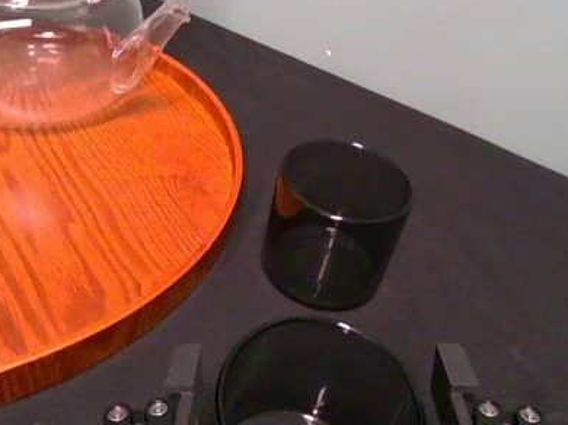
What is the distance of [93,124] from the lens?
14.33 inches

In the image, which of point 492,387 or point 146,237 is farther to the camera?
point 146,237

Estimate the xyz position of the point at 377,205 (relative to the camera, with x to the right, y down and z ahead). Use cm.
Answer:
(4.9, -0.4, 29.9)

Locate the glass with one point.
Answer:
(319, 406)

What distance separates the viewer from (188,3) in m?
0.55

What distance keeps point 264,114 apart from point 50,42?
15.5cm

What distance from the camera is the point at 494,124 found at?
0.45 m

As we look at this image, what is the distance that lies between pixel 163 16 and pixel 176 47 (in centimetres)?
16.6

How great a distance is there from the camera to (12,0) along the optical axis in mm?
309

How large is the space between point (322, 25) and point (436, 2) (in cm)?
10.2

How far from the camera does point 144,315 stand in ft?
0.81

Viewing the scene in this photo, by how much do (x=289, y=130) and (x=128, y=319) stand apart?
0.21 metres

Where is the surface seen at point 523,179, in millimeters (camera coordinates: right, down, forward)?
(174, -24, 410)

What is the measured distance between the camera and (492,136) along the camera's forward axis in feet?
1.49

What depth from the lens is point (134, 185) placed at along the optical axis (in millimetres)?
325

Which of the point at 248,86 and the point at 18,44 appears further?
the point at 248,86

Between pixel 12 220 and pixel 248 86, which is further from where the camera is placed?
pixel 248 86

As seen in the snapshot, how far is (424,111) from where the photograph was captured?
0.48 meters
